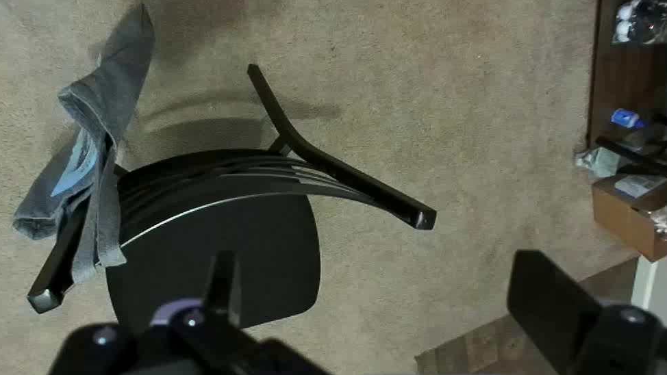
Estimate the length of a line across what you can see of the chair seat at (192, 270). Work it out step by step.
Actual span ≈ 44.7 cm
Edges: (107, 283), (319, 251)
Apparent span = √((319 - 107)² + (283 - 251)²) = 214 px
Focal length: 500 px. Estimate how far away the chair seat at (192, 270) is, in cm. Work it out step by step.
Depth = focal length × actual span / apparent span = 500 × 44.7 / 214 = 104.4 cm
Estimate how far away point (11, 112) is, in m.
1.23
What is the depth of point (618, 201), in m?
1.84
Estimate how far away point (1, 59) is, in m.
1.16
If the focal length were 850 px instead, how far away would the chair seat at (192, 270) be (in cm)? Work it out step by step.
Depth = focal length × actual span / apparent span = 850 × 44.7 / 214 = 177.5 cm
